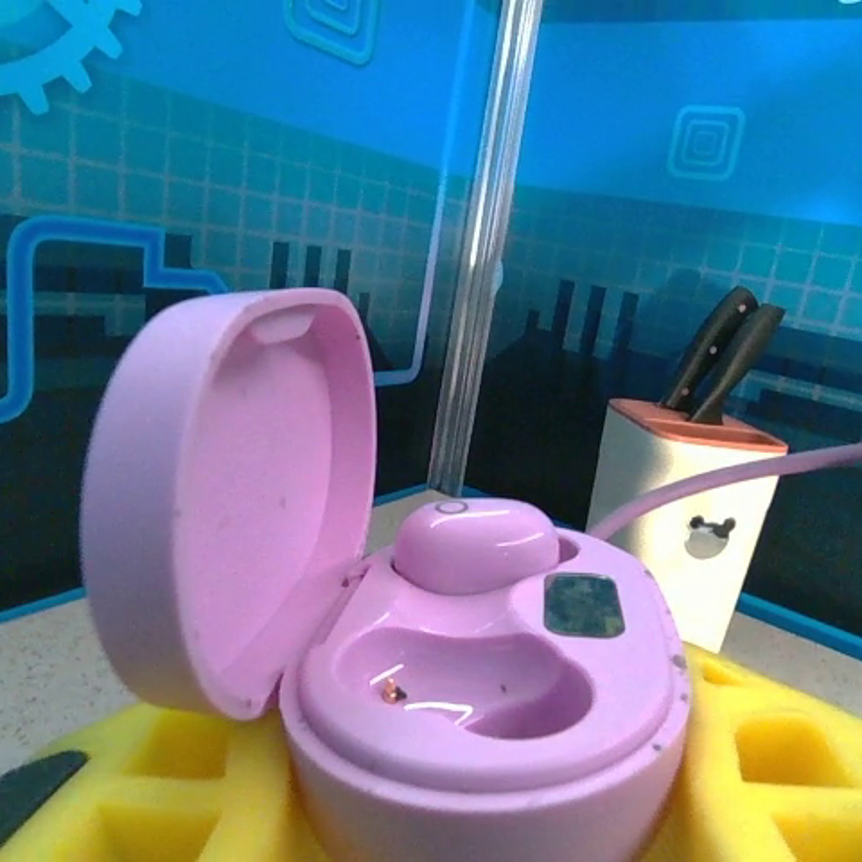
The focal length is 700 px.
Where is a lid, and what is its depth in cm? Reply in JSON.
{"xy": [227, 483], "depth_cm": 7.0}
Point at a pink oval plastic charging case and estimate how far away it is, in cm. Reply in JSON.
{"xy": [474, 681], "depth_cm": 7.1}
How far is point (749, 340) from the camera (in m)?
0.62
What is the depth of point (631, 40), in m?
0.80
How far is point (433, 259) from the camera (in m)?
0.88
